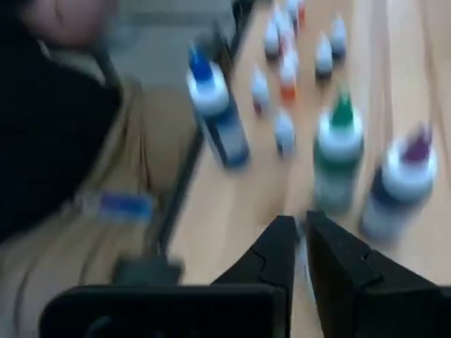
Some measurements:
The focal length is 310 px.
Q1. How far would my fingertips travel in a straight line to get to the little bottle near x=261, y=95 (centimetres)? Round it.
A1. 22

Q2. move needed by the fingertips to reach the cap near x=415, y=155, gripper frame
Answer in centimetres. Round it. Use signs: + is left and up and forward.
A2. (-7, 1, 6)

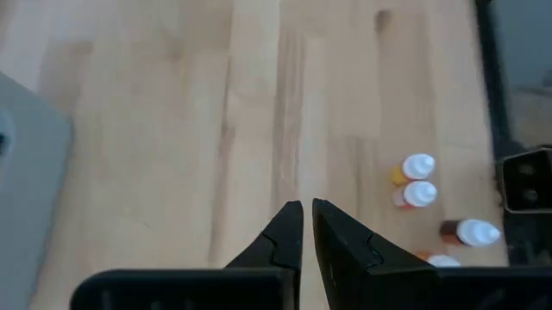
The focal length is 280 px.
Q3. How far would my fingertips travel in a straight line to get to the white cap near x=420, y=190 (centimetres)? Round it.
A3. 12

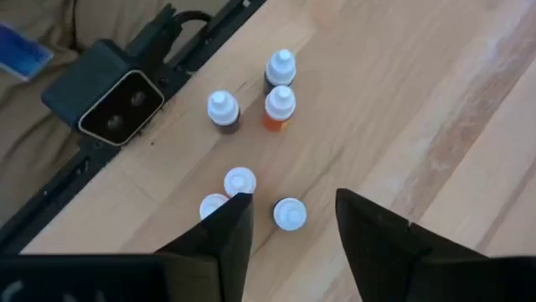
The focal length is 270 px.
Q4. How far would my fingertips travel in a straight line to get to the white-capped bottle near x=280, y=74 (centimetres)? Round it.
A4. 8

